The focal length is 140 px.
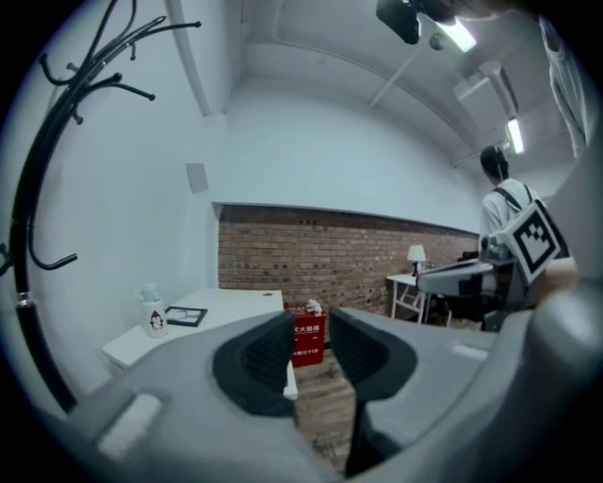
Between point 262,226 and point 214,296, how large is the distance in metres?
0.643

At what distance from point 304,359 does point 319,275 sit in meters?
0.747

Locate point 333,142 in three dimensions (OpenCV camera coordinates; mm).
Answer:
(262, -917, 1186)

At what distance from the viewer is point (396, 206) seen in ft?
4.339

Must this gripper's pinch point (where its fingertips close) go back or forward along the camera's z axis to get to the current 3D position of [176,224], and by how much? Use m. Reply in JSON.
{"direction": "forward", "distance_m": 0.600}

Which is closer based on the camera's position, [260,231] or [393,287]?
[260,231]

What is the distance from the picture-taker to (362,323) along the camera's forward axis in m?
0.072

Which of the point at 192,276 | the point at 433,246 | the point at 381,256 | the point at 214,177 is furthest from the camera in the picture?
the point at 433,246

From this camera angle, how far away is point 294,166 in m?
1.093

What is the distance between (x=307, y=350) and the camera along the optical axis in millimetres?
992

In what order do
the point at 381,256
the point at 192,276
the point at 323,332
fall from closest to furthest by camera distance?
1. the point at 192,276
2. the point at 323,332
3. the point at 381,256

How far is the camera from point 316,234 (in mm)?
1251

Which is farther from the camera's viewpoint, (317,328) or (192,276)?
(317,328)

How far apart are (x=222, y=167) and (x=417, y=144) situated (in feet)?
8.247

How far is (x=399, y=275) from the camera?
4.545 ft

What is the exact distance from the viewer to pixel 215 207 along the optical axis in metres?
1.009

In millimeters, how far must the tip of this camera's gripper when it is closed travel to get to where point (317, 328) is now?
1116

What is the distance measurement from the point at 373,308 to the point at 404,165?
1708mm

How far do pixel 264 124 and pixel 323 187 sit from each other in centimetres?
79.5

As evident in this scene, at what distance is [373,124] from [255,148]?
56.06 inches

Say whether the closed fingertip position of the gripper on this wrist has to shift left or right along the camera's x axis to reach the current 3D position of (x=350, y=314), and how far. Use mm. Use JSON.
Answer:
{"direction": "right", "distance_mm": 24}

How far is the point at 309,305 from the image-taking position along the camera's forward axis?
1.076 m

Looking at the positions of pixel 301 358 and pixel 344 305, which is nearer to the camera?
pixel 301 358

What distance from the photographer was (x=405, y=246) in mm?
1487

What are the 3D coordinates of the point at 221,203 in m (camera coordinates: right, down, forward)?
(-0.641, -0.276, 0.981)

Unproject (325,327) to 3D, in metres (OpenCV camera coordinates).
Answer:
(0.185, 0.819, 1.180)

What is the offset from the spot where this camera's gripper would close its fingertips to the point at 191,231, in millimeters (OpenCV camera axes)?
(-811, -108, 735)
